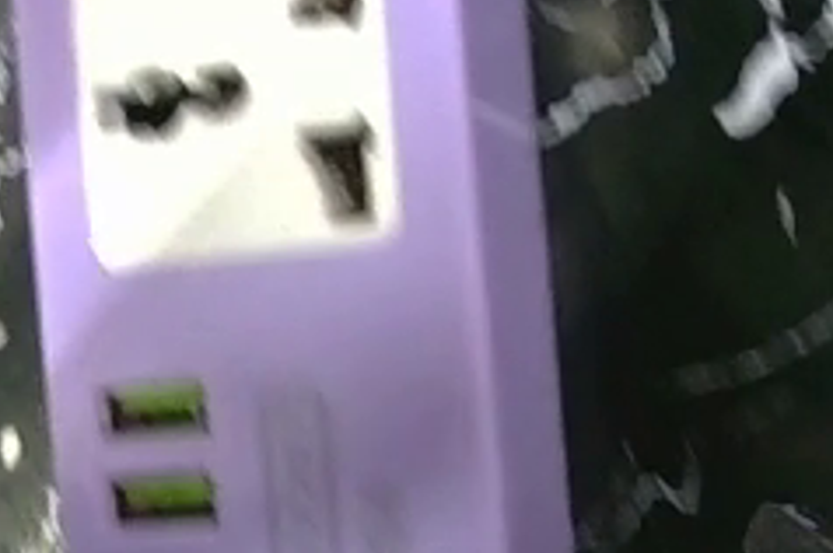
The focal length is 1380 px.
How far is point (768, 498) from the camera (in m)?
0.153
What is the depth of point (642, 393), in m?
0.157
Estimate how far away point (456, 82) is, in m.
0.131
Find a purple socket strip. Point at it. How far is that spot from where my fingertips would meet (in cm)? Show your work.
Where the fingertips would meet: pixel (347, 544), depth ≈ 14.9 cm
Purple socket strip: pixel (274, 50), depth ≈ 13.6 cm
Ahead = object depth − fingertip depth = 13.6 − 14.9 = -1.3 cm
Right of the fingertips ≈ -0.7 cm
Down from the fingertips ≈ -5.1 cm
Total distance = √(ahead² + right² + down²) = √((-1.3)² + (-0.7)² + (-5.1)²) = 5.3 cm
